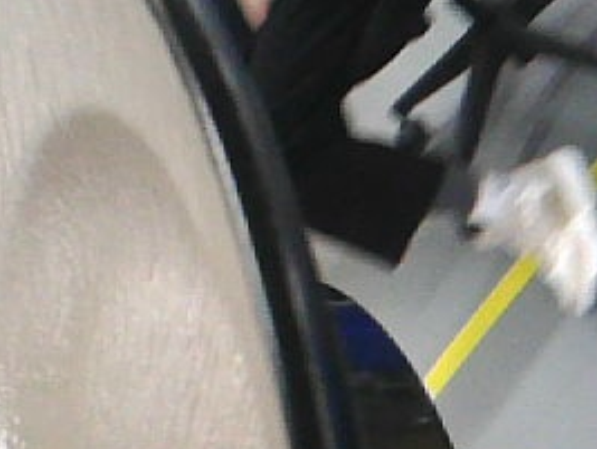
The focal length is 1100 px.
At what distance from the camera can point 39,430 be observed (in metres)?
0.216

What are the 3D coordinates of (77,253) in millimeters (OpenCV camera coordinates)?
(-39, 5, 199)

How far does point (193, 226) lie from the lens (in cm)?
16.2

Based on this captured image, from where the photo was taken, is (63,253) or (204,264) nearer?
(204,264)

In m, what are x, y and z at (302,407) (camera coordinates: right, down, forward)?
(0.000, 0.016, 0.095)

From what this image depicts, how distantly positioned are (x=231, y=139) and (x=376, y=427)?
4.2cm

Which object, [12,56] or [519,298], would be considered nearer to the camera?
[12,56]

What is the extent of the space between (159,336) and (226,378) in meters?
0.024

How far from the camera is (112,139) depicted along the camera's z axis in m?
0.175

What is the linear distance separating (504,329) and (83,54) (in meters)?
1.718

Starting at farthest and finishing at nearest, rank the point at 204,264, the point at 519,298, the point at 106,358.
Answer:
the point at 519,298, the point at 106,358, the point at 204,264

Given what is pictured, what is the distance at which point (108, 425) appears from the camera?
19.5cm

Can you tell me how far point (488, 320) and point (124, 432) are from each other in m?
1.728

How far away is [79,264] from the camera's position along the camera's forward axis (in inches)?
7.84

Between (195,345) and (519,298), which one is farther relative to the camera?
(519,298)

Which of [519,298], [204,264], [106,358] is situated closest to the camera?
[204,264]

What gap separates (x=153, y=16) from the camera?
0.375 ft

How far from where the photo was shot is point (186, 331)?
0.169 meters

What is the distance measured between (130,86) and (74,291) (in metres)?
0.054

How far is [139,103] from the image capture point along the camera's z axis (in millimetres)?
161

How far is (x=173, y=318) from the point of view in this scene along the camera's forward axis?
17.3 centimetres

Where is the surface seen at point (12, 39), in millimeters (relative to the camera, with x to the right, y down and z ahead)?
(-49, -32, 195)
